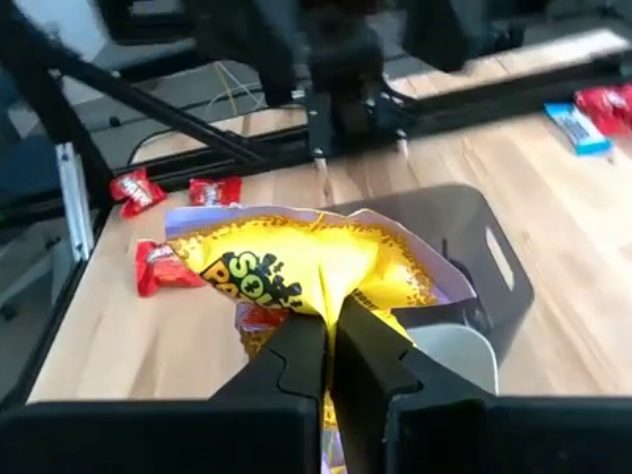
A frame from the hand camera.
[request] Please compare the point at (387, 87) and the point at (606, 115) and say which is nearer to the camera.
[reply] point at (606, 115)
[request] What's the depth to the point at (262, 191), in m?
[reply] 0.552
[request] How far is the point at (590, 329) from me, looking through this camera, in m?
[reply] 0.339
[request] What is the distance between the camera and the point at (312, 357), in m?
[reply] 0.071
[request] Could you check if the point at (66, 381) is closer to the camera than 0.5 m?
[reply] Yes.
